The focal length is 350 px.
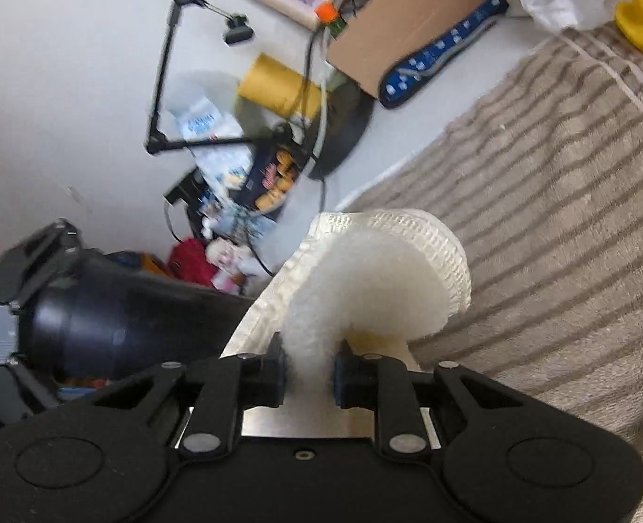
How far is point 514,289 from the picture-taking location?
17.3 centimetres

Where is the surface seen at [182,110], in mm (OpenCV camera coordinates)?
(-203, -225, 455)

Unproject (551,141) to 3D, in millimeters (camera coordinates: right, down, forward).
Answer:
(146, -75, 176)

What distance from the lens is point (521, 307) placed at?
0.541 feet

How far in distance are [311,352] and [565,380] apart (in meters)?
0.122

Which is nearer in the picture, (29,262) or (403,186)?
(29,262)

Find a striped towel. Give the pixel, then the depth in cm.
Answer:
(560, 203), 16.1 cm

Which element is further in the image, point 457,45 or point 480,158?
point 457,45

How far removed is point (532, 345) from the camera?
0.150 meters

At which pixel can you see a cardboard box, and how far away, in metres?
(406, 20), 0.320 metres

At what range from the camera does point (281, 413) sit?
0.114 meters

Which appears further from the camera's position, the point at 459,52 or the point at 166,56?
the point at 166,56

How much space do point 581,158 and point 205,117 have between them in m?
0.469

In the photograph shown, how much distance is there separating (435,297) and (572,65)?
0.207m

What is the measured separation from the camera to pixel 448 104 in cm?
29.2

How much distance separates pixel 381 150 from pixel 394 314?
0.962 feet

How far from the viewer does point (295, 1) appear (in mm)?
415

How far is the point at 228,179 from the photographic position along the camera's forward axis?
1.779 ft

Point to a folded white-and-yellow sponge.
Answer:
[374, 281]

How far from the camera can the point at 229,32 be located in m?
0.358

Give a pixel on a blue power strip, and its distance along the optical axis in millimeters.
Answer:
(438,53), 316 millimeters
